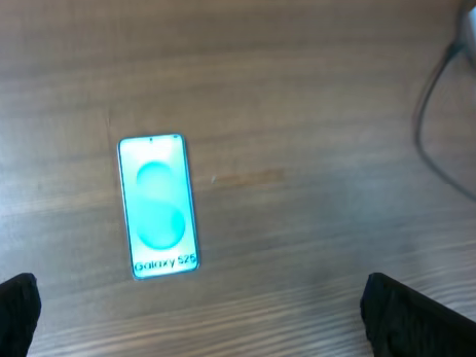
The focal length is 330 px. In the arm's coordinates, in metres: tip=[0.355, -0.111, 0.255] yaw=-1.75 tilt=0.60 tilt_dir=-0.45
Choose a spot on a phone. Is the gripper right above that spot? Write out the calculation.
Phone: at (157, 197)
Going straight down, the gripper lands at: (157, 232)
Error right in the image ≈ -0.001 m
Error up in the image ≈ 0.037 m
Image right, in the arm's axes = (cos(yaw), sin(yaw)) = (cos(-1.75), sin(-1.75)) = (-0.178, -0.984)
Image up, in the arm's axes = (-sin(yaw), cos(yaw)) = (0.984, -0.178)
Move = error right * image right + error up * image up = -0.001 * (-0.178, -0.984) + 0.037 * (0.984, -0.178) = (0.037, -0.006) m
Target = tip + move = (0.355, -0.111) + (0.037, -0.006) = (0.392, -0.117) m
Length of the move = sqrt(0.037^2 + (-0.006)^2) = 0.037 m
Lined up (within 0.02 m)? 0.037 >= 0.02, so no
